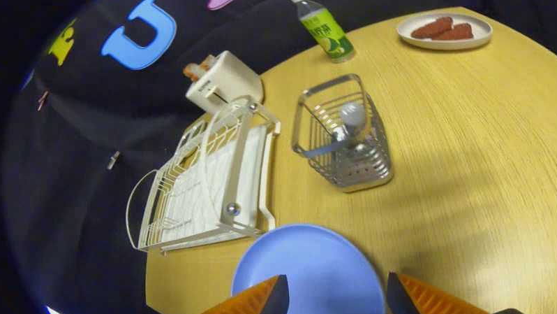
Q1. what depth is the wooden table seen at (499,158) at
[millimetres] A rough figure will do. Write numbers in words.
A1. one hundred thirty-five millimetres

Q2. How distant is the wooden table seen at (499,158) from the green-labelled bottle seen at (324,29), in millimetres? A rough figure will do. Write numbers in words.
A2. three hundred eighty-five millimetres

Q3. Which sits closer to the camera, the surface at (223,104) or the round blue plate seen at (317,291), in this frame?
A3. the round blue plate seen at (317,291)

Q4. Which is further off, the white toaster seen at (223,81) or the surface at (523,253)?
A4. the white toaster seen at (223,81)

